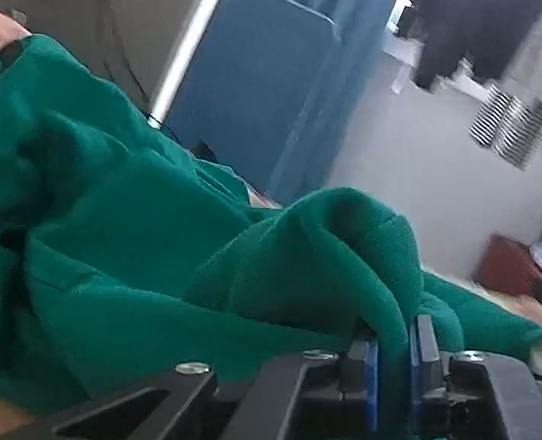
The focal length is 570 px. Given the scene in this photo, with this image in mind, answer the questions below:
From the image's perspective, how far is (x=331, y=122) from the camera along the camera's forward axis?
8.197 ft

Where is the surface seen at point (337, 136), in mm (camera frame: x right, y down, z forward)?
(291, -371, 2522)

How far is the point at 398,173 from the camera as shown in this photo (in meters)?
2.63

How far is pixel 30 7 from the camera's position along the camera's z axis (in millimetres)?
1509

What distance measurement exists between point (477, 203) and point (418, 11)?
114.6 centimetres

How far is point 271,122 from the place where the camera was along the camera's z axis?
1641 mm

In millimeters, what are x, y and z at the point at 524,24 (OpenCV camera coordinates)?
(698, -558, 1440)

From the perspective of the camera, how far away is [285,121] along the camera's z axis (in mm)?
1637

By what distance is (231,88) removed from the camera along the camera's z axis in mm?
1629

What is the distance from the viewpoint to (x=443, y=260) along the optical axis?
2.75m

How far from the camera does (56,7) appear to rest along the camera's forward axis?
61.38 inches

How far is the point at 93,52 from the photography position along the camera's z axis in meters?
1.61

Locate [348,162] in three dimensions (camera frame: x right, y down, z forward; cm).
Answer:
(35.7, -26.7, 263.4)
